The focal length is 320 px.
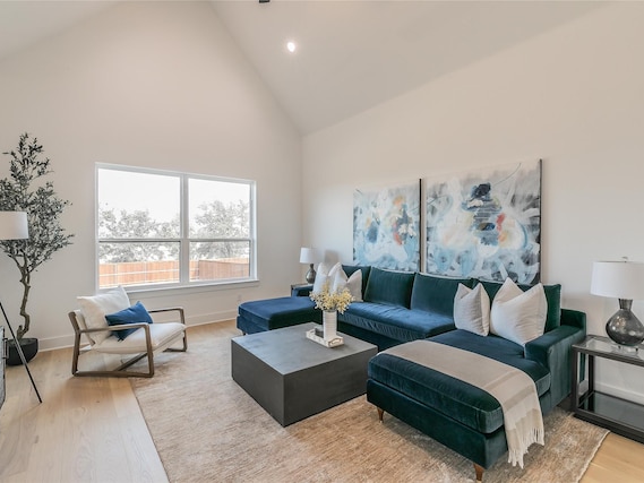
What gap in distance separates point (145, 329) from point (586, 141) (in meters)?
4.35

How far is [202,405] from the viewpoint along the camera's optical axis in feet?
8.52

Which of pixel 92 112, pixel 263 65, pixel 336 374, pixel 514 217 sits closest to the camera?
pixel 336 374

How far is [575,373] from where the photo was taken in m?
2.56

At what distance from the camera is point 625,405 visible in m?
2.67

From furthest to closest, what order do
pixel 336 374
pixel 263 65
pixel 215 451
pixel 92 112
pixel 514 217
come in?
pixel 263 65 → pixel 92 112 → pixel 514 217 → pixel 336 374 → pixel 215 451

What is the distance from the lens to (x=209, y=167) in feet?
16.3

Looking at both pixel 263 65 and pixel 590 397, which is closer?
pixel 590 397

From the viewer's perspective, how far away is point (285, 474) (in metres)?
1.86

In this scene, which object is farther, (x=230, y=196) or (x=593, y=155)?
(x=230, y=196)

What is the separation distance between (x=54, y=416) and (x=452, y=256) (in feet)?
13.2

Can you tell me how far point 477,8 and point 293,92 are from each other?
116 inches

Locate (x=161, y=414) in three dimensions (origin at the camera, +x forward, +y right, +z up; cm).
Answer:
(245, -125, -135)

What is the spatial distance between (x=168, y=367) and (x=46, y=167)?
2789 mm

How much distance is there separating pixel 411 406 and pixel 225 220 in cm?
407

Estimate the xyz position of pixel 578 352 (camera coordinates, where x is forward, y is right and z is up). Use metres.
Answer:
(2.54, 1.94, -0.84)

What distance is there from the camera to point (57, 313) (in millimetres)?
3779

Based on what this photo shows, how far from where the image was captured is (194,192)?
492 centimetres

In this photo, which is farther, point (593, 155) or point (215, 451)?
point (593, 155)

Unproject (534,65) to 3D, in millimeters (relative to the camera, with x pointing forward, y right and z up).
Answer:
(3145, 2001, 1668)

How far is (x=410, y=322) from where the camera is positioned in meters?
3.31

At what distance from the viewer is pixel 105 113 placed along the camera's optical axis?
13.3ft

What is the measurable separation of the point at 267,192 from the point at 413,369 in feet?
13.7
